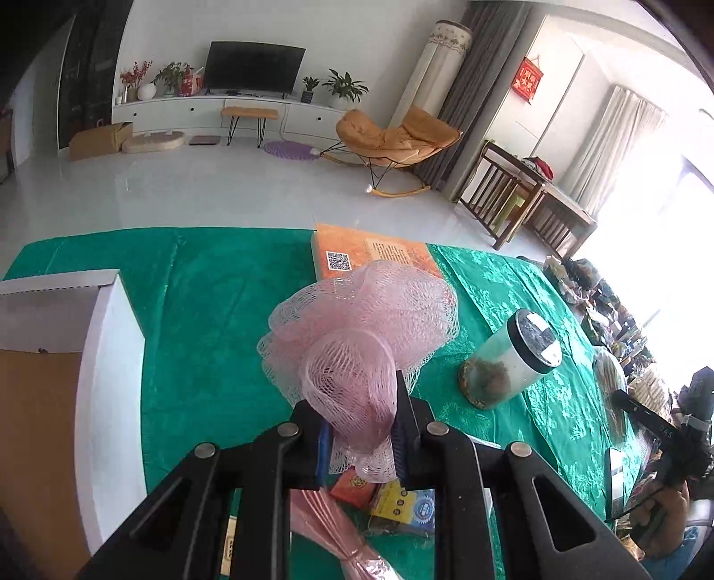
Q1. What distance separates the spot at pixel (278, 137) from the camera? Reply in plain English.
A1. Depth: 2075mm.

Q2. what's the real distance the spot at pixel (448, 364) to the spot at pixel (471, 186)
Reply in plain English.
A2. approx 2331mm

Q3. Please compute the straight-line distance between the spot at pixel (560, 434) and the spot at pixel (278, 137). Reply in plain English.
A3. roughly 2701mm

